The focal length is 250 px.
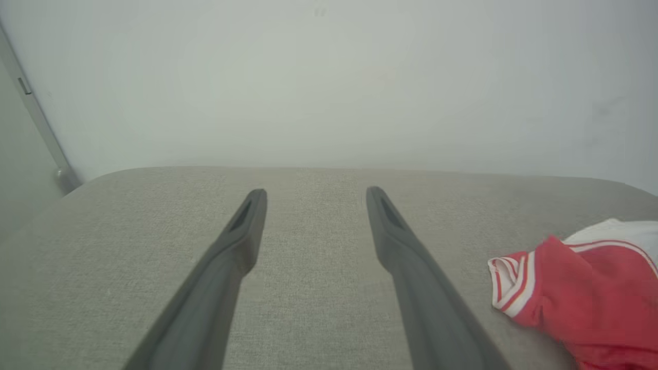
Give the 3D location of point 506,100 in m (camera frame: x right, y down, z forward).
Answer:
(0.429, -0.183, 0.590)

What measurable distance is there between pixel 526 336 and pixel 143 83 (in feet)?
2.47

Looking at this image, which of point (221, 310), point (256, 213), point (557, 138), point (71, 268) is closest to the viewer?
point (221, 310)

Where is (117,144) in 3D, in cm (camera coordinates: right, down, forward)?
(-52.4, -8.2, 61.5)

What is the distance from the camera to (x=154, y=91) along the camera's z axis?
0.55 metres

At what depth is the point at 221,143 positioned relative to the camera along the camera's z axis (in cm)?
62.2

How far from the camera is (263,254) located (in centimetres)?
27.3

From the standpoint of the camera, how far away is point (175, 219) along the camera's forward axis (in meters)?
0.32

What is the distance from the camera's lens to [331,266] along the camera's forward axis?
263mm

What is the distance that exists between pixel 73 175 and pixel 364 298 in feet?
2.76

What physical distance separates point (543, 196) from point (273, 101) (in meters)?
0.55

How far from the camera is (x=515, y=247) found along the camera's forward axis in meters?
0.30

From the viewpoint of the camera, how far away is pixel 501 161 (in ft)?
2.22

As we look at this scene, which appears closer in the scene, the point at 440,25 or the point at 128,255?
the point at 128,255

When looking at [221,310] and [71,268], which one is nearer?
[221,310]

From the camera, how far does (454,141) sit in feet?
2.10

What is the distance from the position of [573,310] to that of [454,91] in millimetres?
496
